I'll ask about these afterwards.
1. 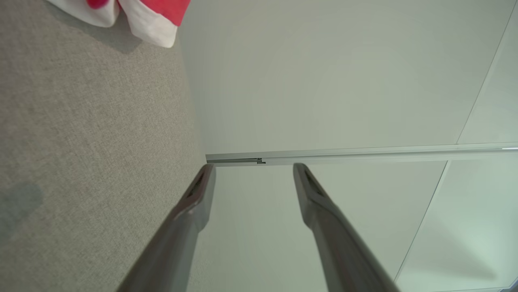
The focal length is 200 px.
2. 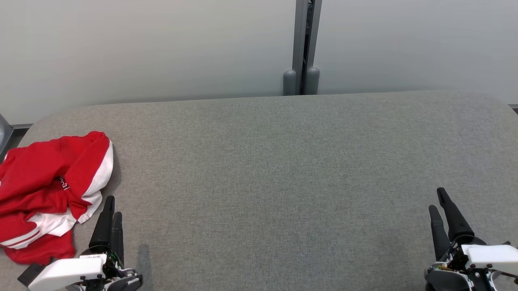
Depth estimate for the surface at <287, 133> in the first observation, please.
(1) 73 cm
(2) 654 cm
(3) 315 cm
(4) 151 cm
1
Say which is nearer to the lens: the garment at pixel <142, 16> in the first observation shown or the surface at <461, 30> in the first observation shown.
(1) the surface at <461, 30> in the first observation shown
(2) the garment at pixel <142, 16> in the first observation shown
2
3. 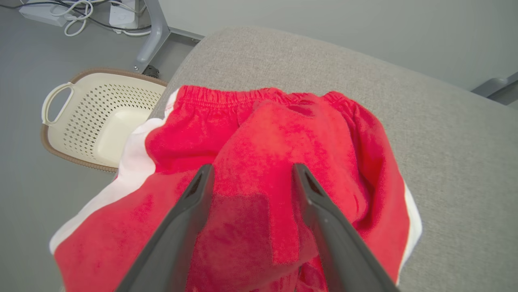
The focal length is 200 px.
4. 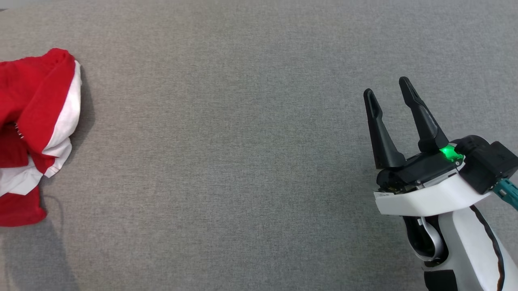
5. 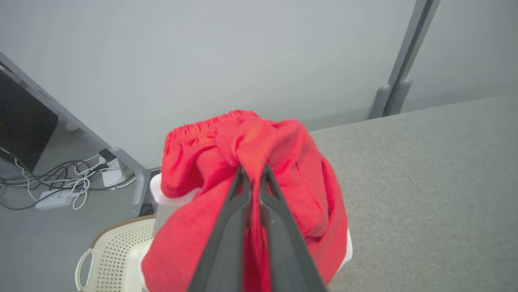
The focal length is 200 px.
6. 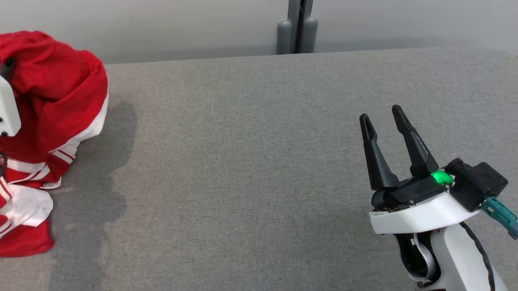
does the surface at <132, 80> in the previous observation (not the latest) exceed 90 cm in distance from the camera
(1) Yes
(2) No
2
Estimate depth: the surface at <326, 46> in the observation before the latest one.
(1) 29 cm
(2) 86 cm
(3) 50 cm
3
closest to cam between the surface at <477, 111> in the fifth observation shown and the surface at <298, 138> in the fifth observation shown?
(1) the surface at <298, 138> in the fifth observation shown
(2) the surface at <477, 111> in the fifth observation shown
1
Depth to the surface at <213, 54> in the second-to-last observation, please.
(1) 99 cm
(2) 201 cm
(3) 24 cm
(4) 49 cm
4
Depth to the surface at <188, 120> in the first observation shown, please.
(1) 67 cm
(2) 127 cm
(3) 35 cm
3
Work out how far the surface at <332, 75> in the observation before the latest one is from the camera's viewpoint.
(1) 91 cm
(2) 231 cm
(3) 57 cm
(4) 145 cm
3
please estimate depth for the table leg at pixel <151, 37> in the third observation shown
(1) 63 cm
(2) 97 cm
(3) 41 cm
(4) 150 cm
1
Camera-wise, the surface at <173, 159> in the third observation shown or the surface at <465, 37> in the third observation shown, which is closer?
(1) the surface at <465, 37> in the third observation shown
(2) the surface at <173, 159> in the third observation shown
2
